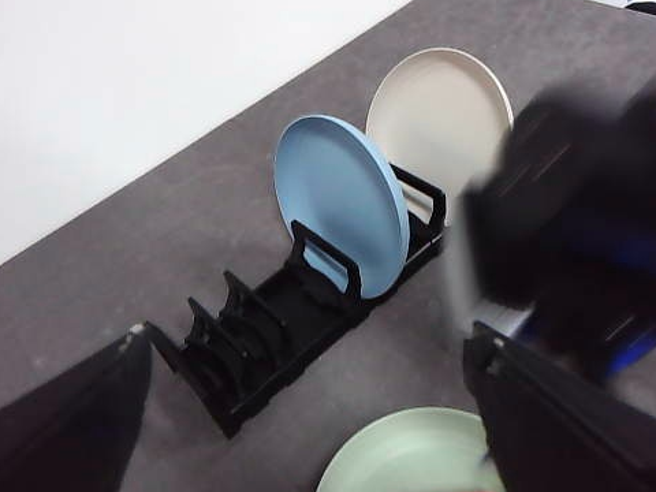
**Question:** Compute the depth of the plate at (388, 466) in camera coordinates. (Unit: cm)
**Answer:** 56.3 cm

**Question:** Looking at this photo, is the spot at (248, 354) or the spot at (610, 133) farther from where the picture was taken?
**Answer:** the spot at (248, 354)

**Question:** Which has more distance from the camera: the spot at (299, 436) or the spot at (503, 245)?
**Answer:** the spot at (299, 436)

**Question:** Estimate the distance between the camera and the rack at (260, 343). (Unit: cm)
**Answer:** 65.2 cm

